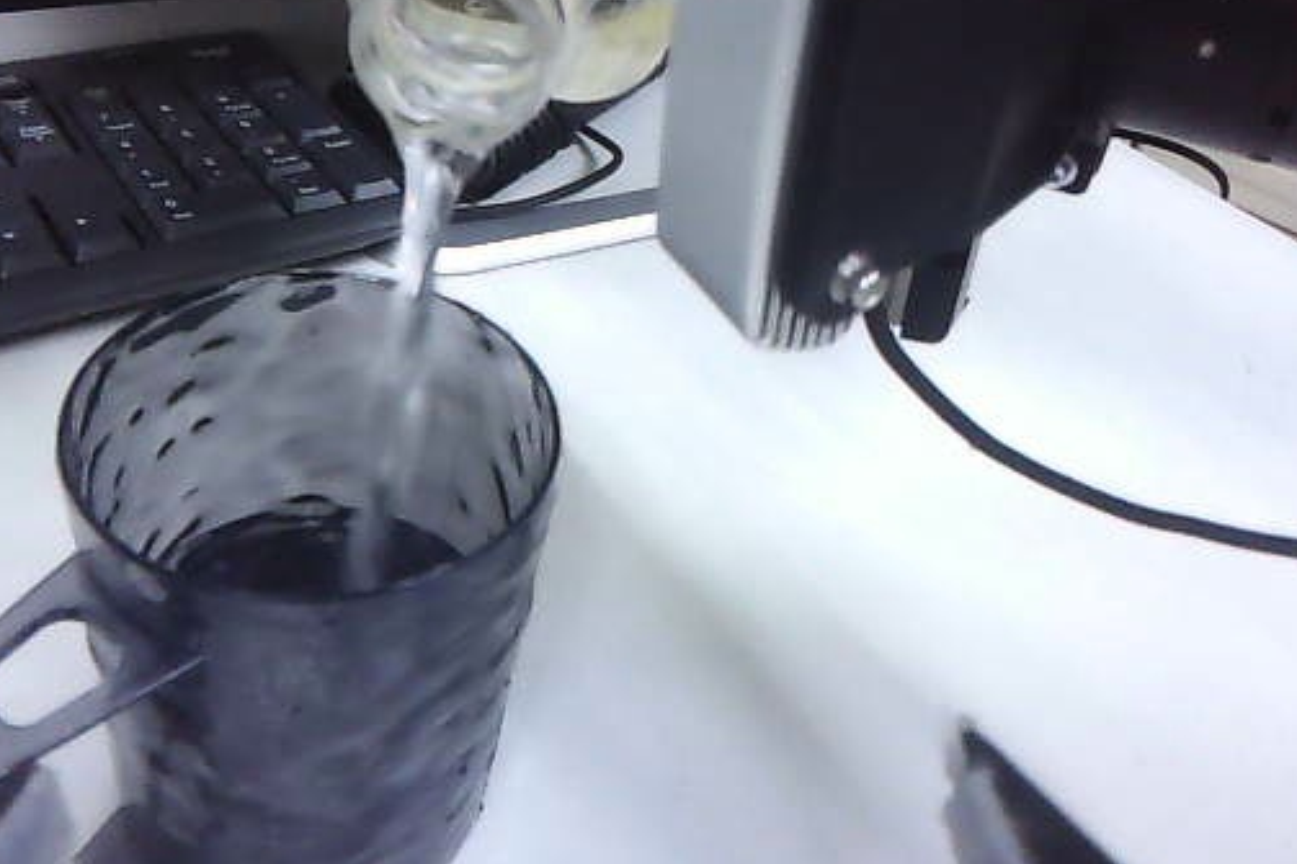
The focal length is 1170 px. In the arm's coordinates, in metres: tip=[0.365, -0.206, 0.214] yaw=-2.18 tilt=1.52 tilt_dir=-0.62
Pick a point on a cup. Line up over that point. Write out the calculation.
Cup: at (300, 723)
Where the gripper would land: below the picture
Offset right in the picture ≈ -0.028 m
Offset up in the picture ≈ 0.055 m
Picture right, in the arm's axes = (cos(yaw), sin(yaw)) = (cos(-2.18), sin(-2.18)) = (-0.572, -0.820)
Picture up, in the arm's axes = (-sin(yaw), cos(yaw)) = (0.820, -0.572)
Move = offset right * picture right + offset up * picture up = -0.028 * (-0.572, -0.820) + 0.055 * (0.820, -0.572) = (0.061, -0.008) m
New position = tip + move = (0.365, -0.206) + (0.061, -0.008) = (0.426, -0.214) m
Distance to move = sqrt(0.061^2 + (-0.008)^2) = 0.062 m
Lined up before moving (within 0.02 m)? 0.062 >= 0.02, so no
